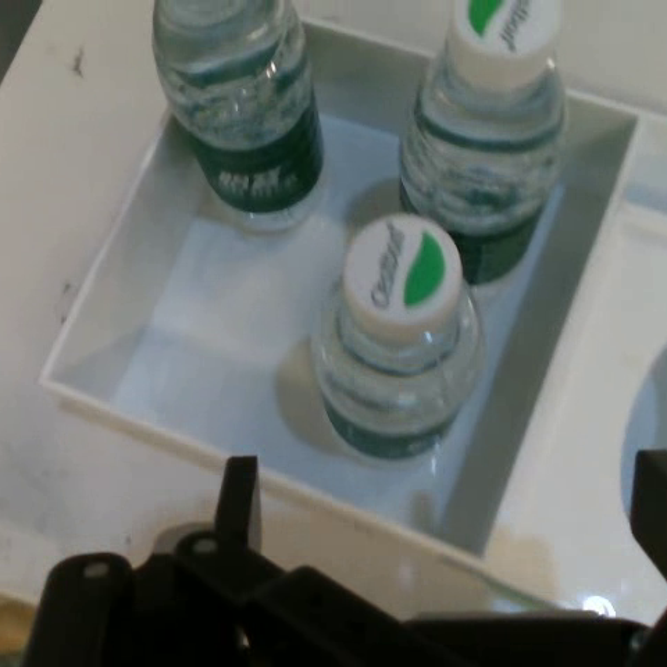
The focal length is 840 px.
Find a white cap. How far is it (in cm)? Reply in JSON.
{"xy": [403, 277], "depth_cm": 22.9}
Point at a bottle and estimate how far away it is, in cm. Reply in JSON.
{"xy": [229, 56], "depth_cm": 30.4}
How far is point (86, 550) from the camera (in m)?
0.410
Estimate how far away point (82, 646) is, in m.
0.103
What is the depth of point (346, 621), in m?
0.103
